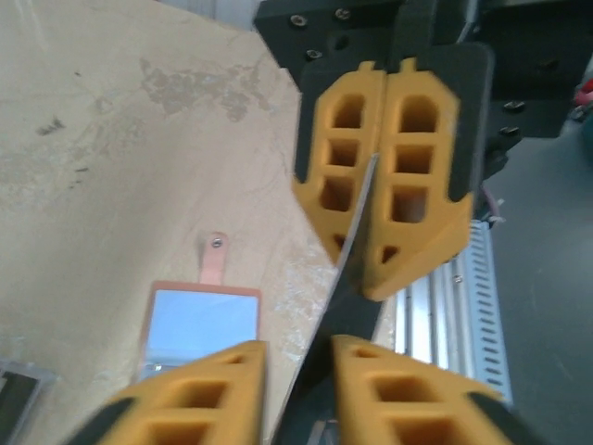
Prompt: Pixel (69, 166) or pixel (158, 353): which one is nearer the camera?
Response: Pixel (158, 353).

Prompt: Along the viewing direction, how far away is pixel (308, 380)? Roughly is fine.
Response: 9 centimetres.

Prompt: Give the depth of pixel (327, 357) relative to the camera. Roughly is fine.
Response: 9 centimetres.

Prompt: Compute the depth of pixel (102, 120) in camera coordinates. Roughly is fine.
Response: 44 centimetres.

